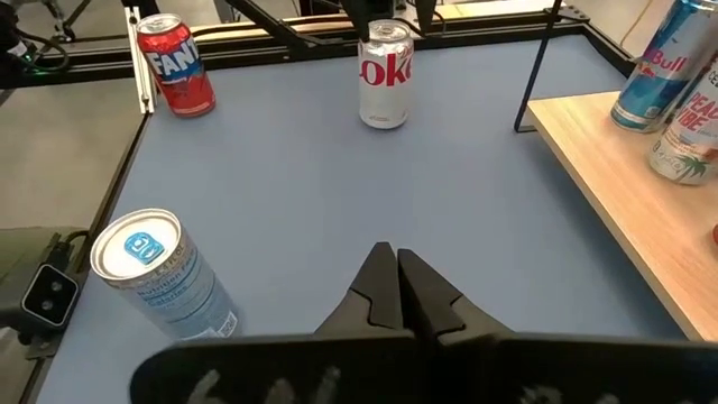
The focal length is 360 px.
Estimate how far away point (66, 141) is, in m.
1.831
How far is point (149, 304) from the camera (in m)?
0.224
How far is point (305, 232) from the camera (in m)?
0.383
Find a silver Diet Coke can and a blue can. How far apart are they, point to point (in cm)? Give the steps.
Silver Diet Coke can: pixel (387, 51), depth ≈ 40.4 cm
Blue can: pixel (674, 55), depth ≈ 34.3 cm
Difference in the image plane ≈ 27.2 cm
Depth difference = 40.4 − 34.3 = 6.1 cm
Distance = √(difference in the image plane² + depth difference²) = √(27.2² + 6.1²) = 27.9 cm
